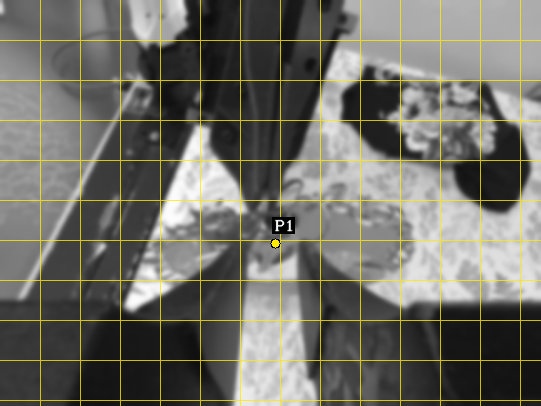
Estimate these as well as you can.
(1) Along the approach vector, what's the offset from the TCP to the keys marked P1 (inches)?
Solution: 0.4 inches.
